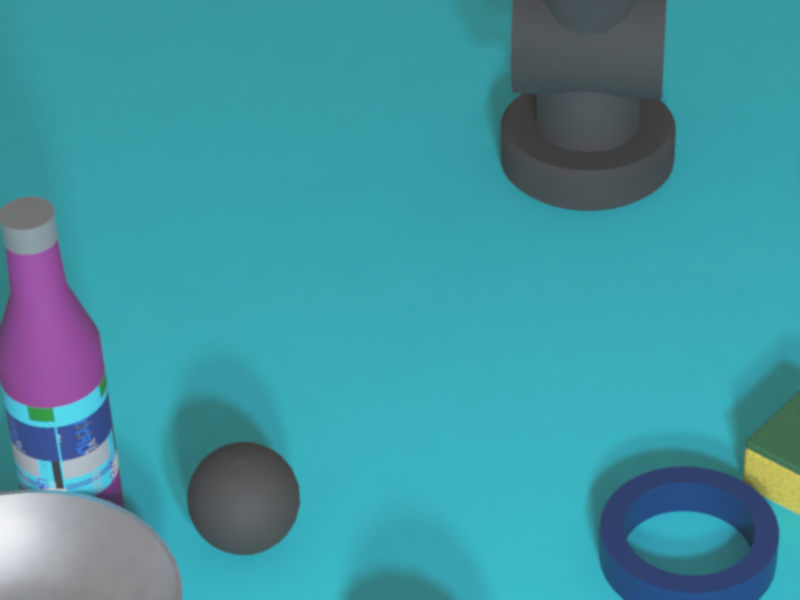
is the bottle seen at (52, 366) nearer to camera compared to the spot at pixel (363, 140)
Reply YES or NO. YES
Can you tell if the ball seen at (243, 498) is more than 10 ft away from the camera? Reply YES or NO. NO
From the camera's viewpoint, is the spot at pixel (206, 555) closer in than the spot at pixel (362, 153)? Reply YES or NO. YES
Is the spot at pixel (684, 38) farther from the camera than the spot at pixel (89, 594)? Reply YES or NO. YES
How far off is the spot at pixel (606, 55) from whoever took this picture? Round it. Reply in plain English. It's about 5 ft away.
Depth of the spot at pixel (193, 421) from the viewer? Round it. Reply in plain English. About 5 ft.
